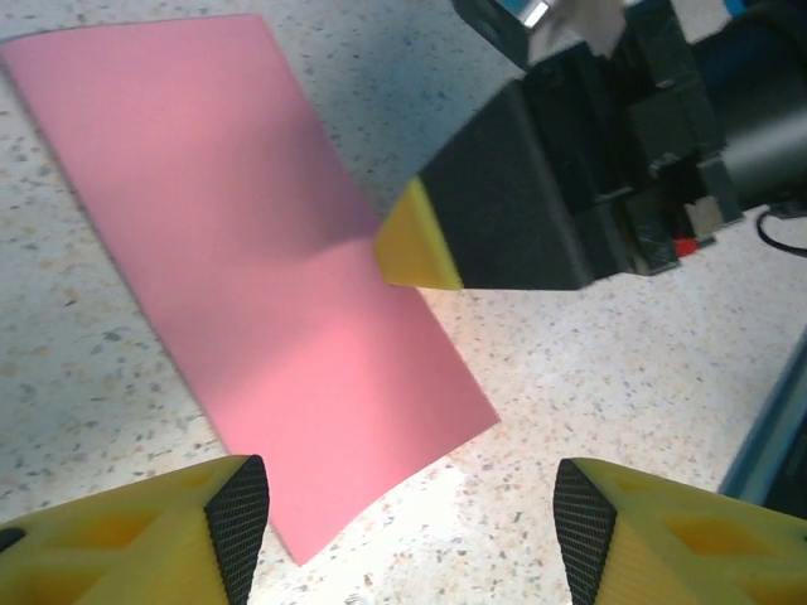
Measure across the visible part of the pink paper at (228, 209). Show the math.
Actual size: about 20.4 cm
Opposite edges: (119, 25), (392, 486)
Size in the image = sqrt((392 - 119)^2 + (486 - 25)^2) = 536 px
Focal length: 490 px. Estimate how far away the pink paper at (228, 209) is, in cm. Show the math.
Depth = focal length * actual size / size in the image = 490 * 20.4 / 536 = 18.6 cm
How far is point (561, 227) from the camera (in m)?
0.133
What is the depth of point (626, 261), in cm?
13.8
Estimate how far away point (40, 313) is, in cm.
15.1
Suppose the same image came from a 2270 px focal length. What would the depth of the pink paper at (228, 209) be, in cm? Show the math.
Depth = focal length * actual size / size in the image = 2270 * 20.4 / 536 = 86.4 cm
